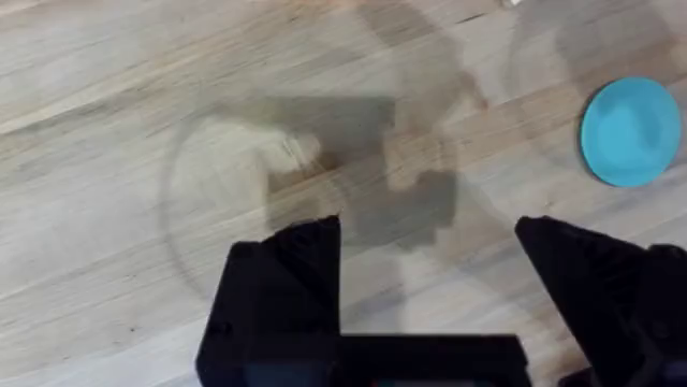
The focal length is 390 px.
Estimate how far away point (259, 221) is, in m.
0.386
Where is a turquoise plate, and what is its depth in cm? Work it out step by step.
Pixel: (633, 132)
Edges: (629, 77), (629, 186)
Size in pixels = 186 − 77 = 109 px
Actual size ≈ 11.4 cm
Depth = focal length × actual size / size in pixels = 390 × 11.4 / 109 = 40.8 cm
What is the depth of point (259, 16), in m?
0.365
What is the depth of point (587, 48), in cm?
40.4
